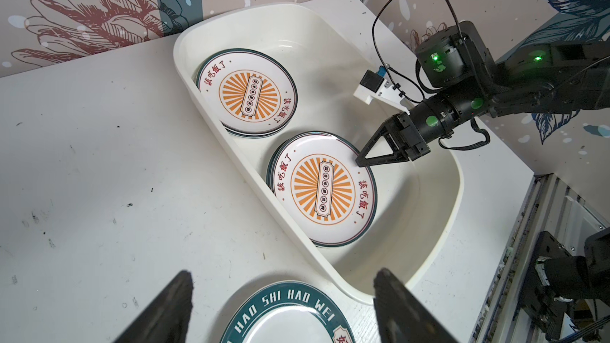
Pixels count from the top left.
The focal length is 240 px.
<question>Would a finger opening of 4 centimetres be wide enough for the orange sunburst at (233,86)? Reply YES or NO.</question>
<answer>NO</answer>
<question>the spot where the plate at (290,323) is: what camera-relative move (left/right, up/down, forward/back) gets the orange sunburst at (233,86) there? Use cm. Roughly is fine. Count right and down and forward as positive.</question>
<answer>[10, 31, -13]</answer>
